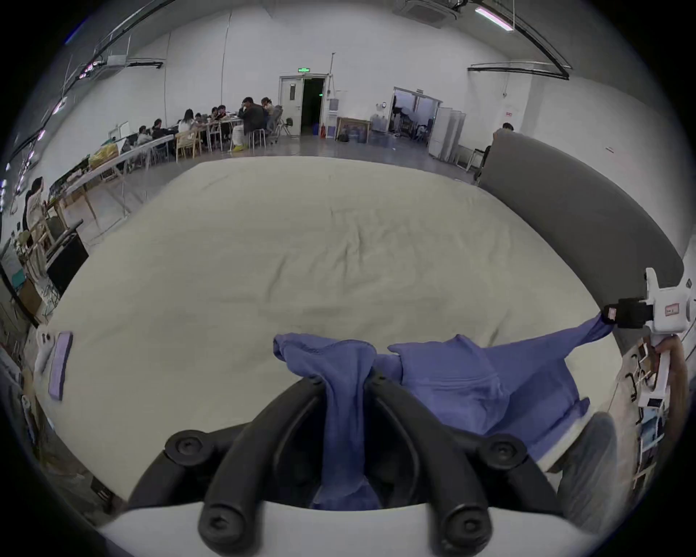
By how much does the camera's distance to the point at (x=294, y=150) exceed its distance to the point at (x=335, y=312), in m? Approx. 3.48 m
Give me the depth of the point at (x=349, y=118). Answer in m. Approx. 4.97 m
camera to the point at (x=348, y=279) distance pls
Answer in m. Approx. 0.37 m
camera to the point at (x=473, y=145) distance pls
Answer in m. Approx. 5.72 m
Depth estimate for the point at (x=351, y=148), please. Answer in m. Approx. 4.50 m
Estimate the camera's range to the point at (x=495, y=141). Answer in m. Approx. 0.98 m
